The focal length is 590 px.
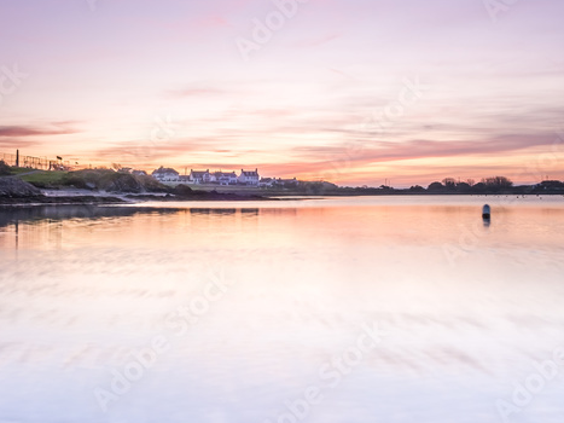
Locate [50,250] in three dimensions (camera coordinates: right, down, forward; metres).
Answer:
(-8.75, 1.48, 21.48)

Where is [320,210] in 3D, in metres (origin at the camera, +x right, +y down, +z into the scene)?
(4.22, -0.14, 68.58)

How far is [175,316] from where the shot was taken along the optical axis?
37.8ft

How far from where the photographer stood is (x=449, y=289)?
15.3 m

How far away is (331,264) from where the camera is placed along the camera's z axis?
2003 centimetres

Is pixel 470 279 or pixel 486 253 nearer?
pixel 470 279

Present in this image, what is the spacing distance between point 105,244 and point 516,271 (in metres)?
15.5

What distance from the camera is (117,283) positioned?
49.5 ft

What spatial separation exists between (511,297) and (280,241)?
1508cm

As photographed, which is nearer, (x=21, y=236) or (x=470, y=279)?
(x=470, y=279)

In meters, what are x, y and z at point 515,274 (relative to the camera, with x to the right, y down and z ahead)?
(6.65, 1.80, 17.95)

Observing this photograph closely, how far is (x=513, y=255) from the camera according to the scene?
22924 mm

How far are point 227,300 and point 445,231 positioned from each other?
81.4ft

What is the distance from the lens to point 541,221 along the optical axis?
46066 mm

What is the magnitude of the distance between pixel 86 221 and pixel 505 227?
88.8 ft

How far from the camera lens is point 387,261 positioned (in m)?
20.8

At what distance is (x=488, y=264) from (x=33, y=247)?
54.7 feet

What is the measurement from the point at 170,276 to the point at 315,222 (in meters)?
27.4

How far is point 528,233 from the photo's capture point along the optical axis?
111ft

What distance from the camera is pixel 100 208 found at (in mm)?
59338
